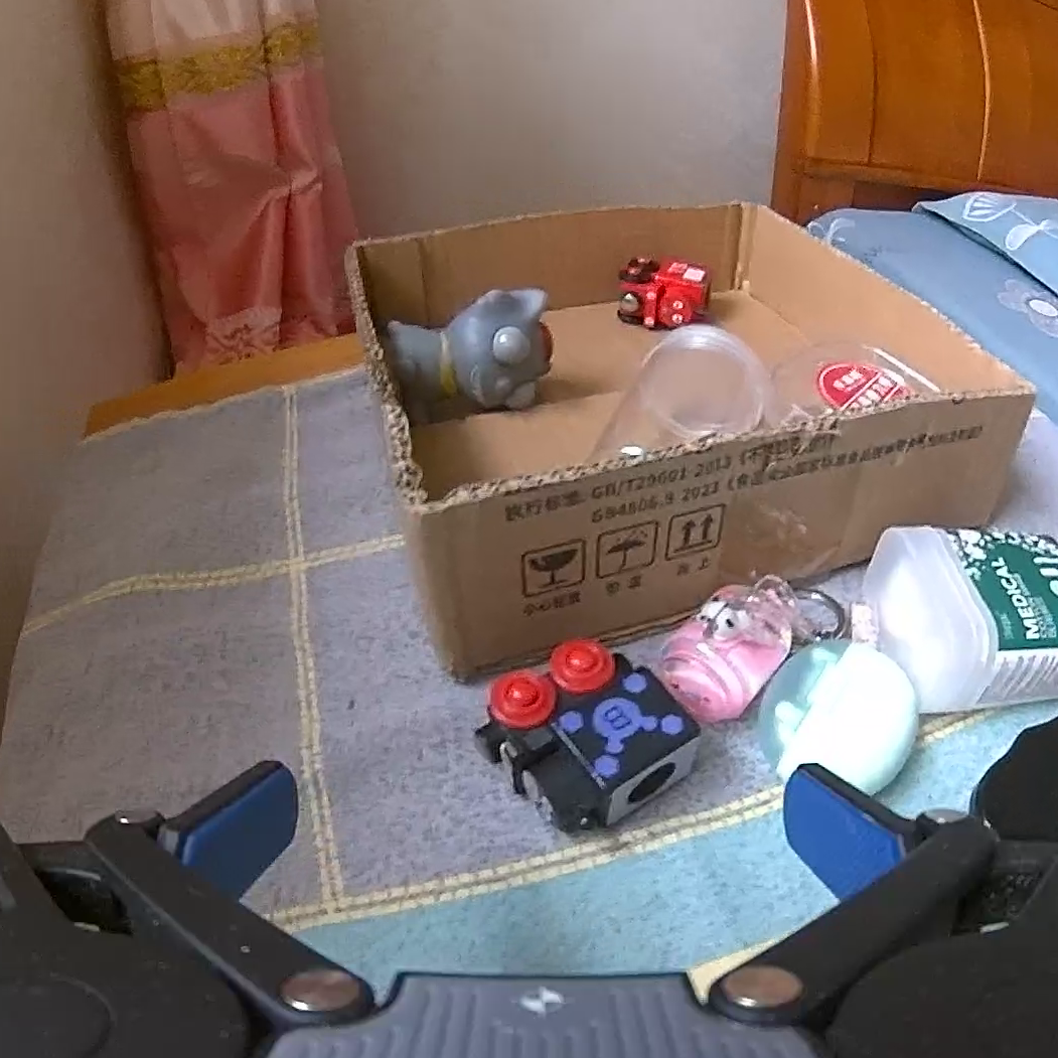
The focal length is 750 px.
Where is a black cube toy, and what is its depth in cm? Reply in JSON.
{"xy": [591, 735], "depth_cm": 20.7}
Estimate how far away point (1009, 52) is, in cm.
84.3
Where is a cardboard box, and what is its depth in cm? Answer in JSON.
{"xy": [536, 549], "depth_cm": 22.0}
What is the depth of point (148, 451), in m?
0.35
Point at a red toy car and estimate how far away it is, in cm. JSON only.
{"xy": [669, 294], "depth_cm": 38.8}
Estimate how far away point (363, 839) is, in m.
0.21
